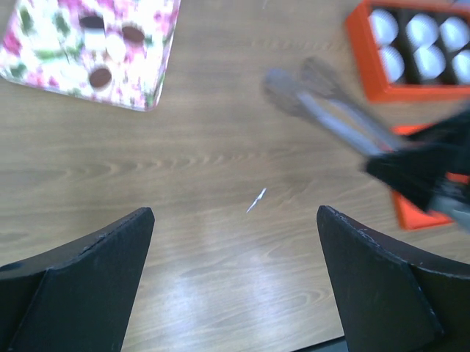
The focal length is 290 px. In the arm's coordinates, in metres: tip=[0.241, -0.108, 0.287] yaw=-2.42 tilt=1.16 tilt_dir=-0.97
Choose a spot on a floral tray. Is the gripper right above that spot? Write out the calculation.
Floral tray: pixel (97, 50)
Going straight down, the gripper lands at: (182, 240)
Offset right in the picture ≈ -0.141 m
Offset up in the picture ≈ 0.274 m
Picture right, in the arm's axes = (cos(yaw), sin(yaw)) = (cos(-2.42), sin(-2.42)) = (-0.751, -0.661)
Picture up, in the arm's axes = (-sin(yaw), cos(yaw)) = (0.661, -0.751)
Move = offset right · picture right + offset up · picture up = -0.141 · (-0.751, -0.661) + 0.274 · (0.661, -0.751) = (0.287, -0.113) m
New position = tip + move = (0.241, -0.108) + (0.287, -0.113) = (0.528, -0.221) m
Distance to move = √(0.287² + (-0.113)²) = 0.308 m
Lined up (within 0.02 m)? 0.308 ≥ 0.02, so no
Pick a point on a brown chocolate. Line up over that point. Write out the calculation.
Brown chocolate: pixel (100, 77)
Going straight down, the gripper lands at: (182, 240)
Offset right in the picture ≈ -0.132 m
Offset up in the picture ≈ 0.232 m
Picture right, in the arm's axes = (cos(yaw), sin(yaw)) = (cos(-2.42), sin(-2.42)) = (-0.751, -0.661)
Picture up, in the arm's axes = (-sin(yaw), cos(yaw)) = (0.661, -0.751)
Move = offset right · picture right + offset up · picture up = -0.132 · (-0.751, -0.661) + 0.232 · (0.661, -0.751) = (0.252, -0.087) m
New position = tip + move = (0.241, -0.108) + (0.252, -0.087) = (0.493, -0.195) m
Distance to move = √(0.252² + (-0.087)²) = 0.267 m
Already lined up (within 0.02 m)? 0.267 ≥ 0.02, so no
